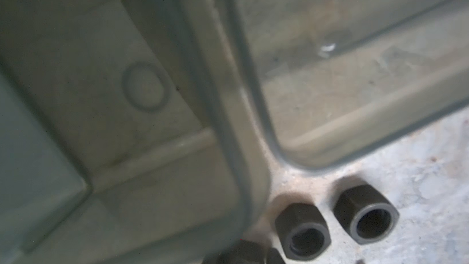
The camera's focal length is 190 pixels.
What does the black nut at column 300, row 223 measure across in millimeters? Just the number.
21

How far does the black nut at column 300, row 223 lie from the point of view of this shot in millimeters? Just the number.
81

